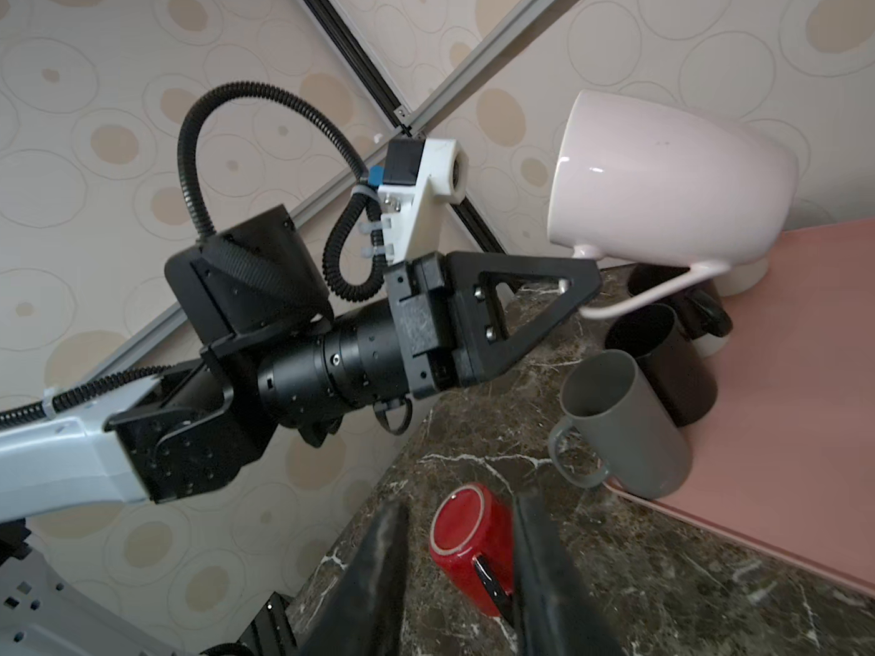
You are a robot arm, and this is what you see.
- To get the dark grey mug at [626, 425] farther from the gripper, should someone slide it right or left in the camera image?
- right
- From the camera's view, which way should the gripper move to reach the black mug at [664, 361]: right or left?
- right
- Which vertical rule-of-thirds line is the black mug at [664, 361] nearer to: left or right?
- right
